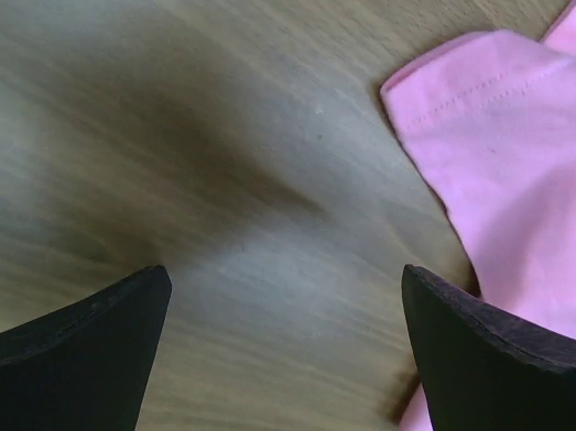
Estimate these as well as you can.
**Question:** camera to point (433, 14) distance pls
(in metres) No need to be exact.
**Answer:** 0.15

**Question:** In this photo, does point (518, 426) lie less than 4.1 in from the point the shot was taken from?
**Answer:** yes

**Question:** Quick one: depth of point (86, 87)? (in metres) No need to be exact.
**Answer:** 0.13

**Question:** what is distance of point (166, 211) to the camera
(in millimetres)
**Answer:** 150

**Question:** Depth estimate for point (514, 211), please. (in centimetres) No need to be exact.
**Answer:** 19

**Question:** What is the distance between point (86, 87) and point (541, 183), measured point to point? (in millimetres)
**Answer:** 185

